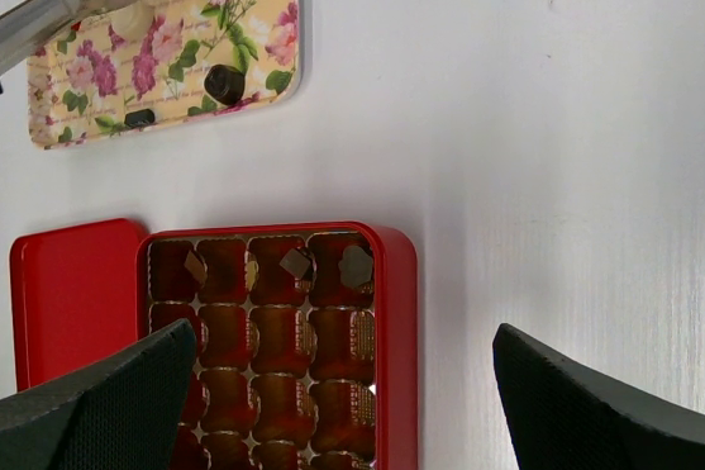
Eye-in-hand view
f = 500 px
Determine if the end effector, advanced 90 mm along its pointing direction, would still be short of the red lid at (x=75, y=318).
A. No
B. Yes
B.
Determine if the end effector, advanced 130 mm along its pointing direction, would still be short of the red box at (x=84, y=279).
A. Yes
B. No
A.
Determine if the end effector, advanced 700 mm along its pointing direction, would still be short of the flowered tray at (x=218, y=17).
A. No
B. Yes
A.
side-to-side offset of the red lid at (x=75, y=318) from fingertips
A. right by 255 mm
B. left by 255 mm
B.
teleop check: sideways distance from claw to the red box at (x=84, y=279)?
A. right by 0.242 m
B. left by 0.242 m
B.
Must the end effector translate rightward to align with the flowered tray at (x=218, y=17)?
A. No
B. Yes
A.
